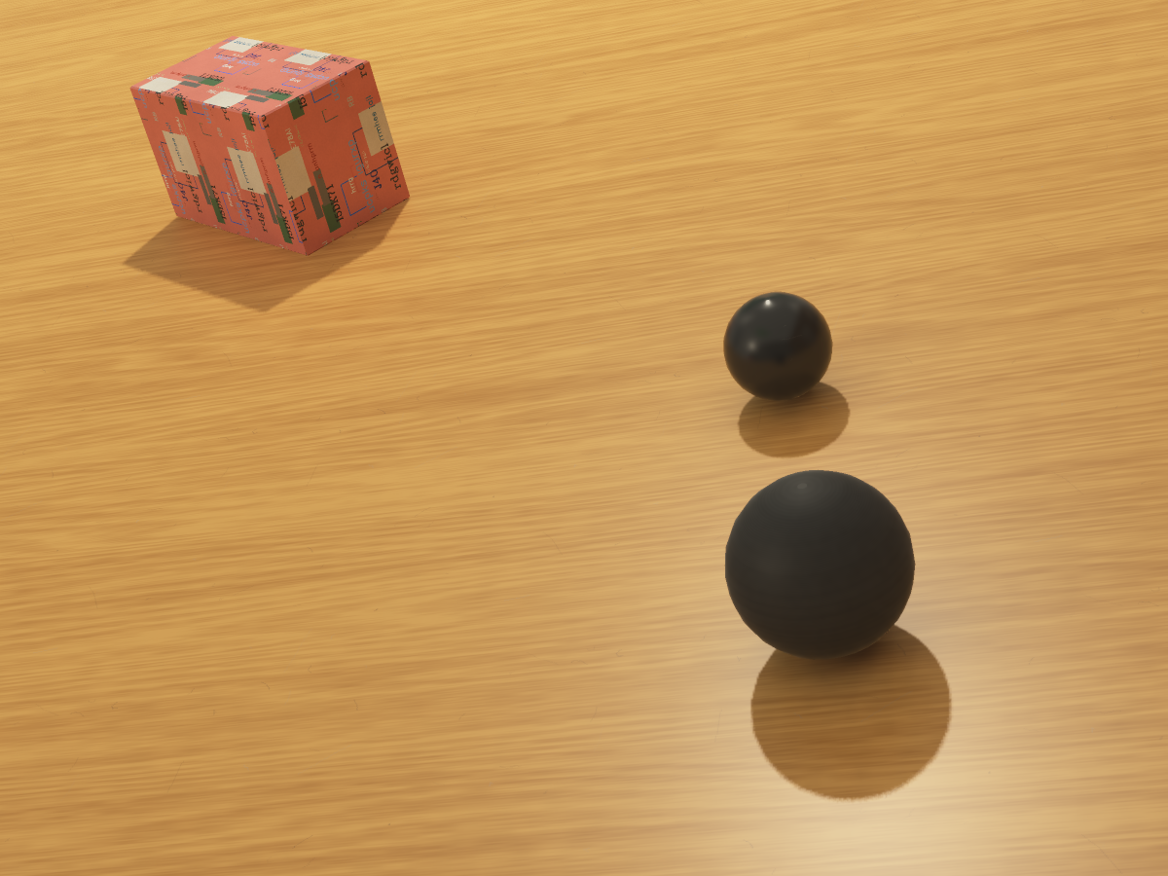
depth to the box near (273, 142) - 98 cm.
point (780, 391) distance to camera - 77 cm.
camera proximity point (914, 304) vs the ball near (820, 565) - The ball near (820, 565).
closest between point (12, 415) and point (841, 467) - Point (841, 467).
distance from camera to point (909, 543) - 63 cm.
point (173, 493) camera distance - 83 cm.
